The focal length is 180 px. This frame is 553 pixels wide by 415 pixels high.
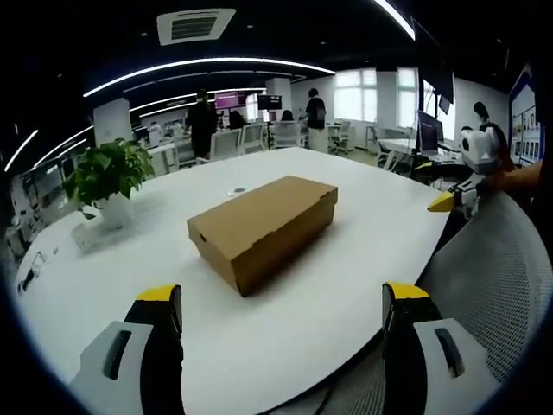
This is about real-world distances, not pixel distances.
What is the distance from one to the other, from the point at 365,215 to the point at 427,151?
732 mm

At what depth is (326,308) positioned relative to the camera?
24.2cm

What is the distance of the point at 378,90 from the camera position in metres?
3.90

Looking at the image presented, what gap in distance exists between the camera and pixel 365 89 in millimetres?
4228

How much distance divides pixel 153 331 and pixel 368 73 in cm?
609.7

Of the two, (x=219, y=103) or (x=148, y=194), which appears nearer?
(x=148, y=194)

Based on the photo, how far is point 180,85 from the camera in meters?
4.35

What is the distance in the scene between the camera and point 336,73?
4.72 metres

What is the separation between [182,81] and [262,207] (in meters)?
6.30

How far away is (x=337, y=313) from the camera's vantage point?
231 millimetres

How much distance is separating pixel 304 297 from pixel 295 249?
0.345ft

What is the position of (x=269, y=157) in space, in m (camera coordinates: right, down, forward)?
(-0.083, -0.291, 1.085)

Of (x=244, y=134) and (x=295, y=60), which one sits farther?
(x=295, y=60)

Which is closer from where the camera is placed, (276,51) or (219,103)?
(219,103)

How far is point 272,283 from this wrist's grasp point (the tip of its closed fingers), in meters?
0.19

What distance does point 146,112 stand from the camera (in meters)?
4.38

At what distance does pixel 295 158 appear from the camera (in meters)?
1.04

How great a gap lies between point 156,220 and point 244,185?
35.8 centimetres

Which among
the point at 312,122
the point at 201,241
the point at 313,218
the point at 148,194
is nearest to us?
the point at 201,241

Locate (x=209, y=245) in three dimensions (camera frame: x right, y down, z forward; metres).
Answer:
(-0.113, 0.061, 0.261)

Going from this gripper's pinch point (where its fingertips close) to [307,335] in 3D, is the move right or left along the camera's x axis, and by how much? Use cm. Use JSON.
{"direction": "right", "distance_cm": 3.6}

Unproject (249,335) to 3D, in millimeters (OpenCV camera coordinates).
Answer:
(-47, 181, 206)

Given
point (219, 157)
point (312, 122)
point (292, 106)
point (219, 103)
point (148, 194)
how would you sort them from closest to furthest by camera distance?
point (148, 194) → point (219, 157) → point (219, 103) → point (312, 122) → point (292, 106)

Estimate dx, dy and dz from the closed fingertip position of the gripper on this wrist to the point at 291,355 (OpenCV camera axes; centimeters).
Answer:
(1.4, 14.4, 5.3)

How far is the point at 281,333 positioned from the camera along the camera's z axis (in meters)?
0.21

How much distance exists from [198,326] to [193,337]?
22mm

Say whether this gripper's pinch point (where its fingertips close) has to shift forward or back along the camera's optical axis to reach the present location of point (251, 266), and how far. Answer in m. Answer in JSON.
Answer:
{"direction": "forward", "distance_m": 0.135}
